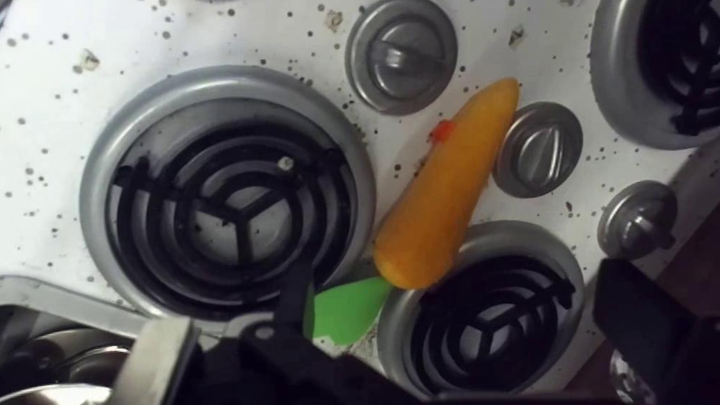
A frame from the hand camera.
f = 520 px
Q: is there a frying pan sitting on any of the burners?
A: no, there isn't
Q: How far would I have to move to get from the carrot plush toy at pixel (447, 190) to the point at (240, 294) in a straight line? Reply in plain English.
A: ~11.2 centimeters
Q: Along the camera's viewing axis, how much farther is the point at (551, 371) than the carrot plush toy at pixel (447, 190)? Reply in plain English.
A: The gap is 11.7 centimeters.
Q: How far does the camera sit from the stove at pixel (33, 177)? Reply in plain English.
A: That's 22.5 centimeters.
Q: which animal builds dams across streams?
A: the beaver
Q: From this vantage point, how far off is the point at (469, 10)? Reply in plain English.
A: 24.6 centimeters.
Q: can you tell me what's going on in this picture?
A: an orange toy carrot with a green top is lying on a speckled white toy-like stovetop between black burners and silver knobs, with dark gripper parts at the bottom edge.
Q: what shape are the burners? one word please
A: round
